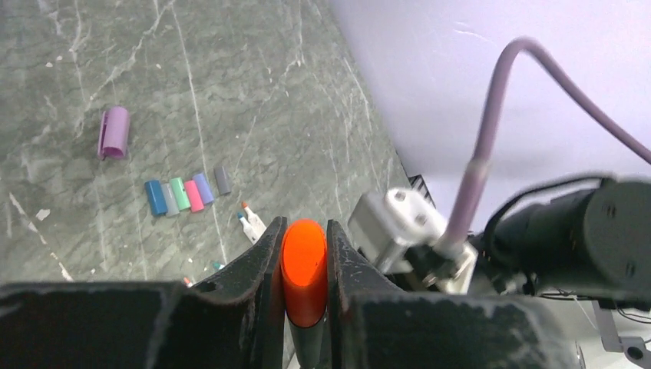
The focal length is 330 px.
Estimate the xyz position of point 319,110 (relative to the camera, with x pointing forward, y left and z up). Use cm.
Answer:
(53.9, 0.8, 12.4)

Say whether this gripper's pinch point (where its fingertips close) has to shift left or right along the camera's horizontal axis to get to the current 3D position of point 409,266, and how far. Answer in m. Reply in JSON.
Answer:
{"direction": "right", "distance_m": 0.049}

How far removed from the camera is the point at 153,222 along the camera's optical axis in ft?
0.968

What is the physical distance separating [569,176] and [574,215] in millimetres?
583

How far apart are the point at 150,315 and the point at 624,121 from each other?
0.759 m

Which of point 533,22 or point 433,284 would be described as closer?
point 433,284

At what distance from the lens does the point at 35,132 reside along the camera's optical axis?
0.807ft

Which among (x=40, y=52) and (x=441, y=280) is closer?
(x=441, y=280)

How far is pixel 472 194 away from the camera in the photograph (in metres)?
0.141

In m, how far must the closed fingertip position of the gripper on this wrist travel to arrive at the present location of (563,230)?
0.135

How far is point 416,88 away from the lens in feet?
2.314

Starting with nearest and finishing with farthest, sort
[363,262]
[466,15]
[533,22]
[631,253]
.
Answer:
[363,262] → [631,253] → [533,22] → [466,15]

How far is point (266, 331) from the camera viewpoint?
0.071 m

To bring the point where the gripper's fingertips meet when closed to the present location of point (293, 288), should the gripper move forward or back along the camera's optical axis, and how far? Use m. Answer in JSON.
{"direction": "back", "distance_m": 0.050}

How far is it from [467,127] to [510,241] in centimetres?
52.1

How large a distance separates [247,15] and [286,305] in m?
0.464

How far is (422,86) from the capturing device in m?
0.697

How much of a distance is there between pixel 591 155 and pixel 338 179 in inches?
18.82

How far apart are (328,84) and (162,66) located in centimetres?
29.9

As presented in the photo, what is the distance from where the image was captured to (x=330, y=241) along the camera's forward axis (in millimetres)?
112

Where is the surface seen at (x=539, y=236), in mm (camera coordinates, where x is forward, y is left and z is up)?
(194, -127, -29)

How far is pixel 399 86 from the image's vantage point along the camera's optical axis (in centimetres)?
72.2

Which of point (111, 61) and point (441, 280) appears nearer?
point (441, 280)

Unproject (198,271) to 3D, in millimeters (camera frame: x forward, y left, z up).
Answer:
(316, 121, -81)

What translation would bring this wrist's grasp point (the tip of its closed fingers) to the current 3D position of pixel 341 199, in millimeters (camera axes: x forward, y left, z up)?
(373, -32, -3)

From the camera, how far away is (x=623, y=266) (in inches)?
5.99

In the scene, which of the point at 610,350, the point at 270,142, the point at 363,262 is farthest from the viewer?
the point at 610,350
